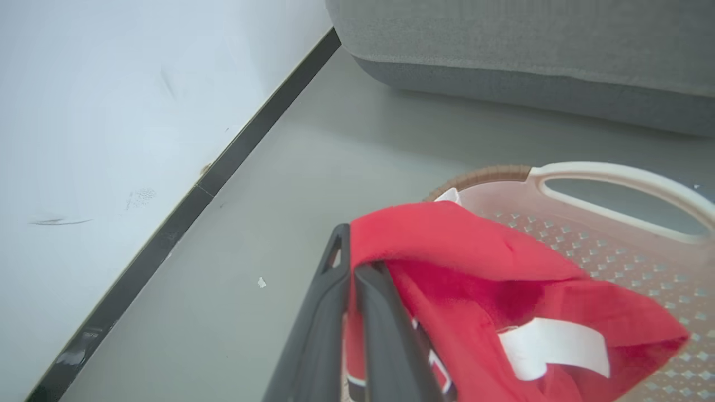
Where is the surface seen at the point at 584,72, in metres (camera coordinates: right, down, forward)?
(0.219, -0.118, 0.253)

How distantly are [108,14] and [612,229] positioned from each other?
0.591 metres

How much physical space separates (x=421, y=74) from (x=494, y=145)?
0.150 metres

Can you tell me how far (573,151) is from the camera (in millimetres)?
355

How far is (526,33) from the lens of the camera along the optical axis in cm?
25.4

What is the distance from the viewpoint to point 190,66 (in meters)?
0.439

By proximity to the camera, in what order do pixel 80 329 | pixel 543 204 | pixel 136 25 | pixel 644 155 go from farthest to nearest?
pixel 80 329, pixel 136 25, pixel 644 155, pixel 543 204

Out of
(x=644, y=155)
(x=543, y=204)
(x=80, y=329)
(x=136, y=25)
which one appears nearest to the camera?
(x=543, y=204)

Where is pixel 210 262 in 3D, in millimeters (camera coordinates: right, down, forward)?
(-252, 116, 464)

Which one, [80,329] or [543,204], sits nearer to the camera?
[543,204]

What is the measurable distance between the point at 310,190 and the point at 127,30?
0.347m

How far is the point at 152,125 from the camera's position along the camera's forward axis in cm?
42.5

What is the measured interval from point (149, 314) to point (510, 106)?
2.243 feet

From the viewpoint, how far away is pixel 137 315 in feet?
1.500

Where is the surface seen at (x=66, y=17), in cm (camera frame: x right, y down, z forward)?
(-36.2, -22.2, 30.9)

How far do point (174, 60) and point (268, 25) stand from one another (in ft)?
0.639

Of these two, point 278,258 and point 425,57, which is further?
point 278,258

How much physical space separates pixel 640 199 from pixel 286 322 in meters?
0.458

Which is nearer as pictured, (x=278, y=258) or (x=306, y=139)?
(x=278, y=258)

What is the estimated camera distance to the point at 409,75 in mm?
390

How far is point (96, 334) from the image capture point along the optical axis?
0.445 m

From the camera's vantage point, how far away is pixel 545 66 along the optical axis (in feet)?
0.882

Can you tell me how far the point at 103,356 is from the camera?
436 mm
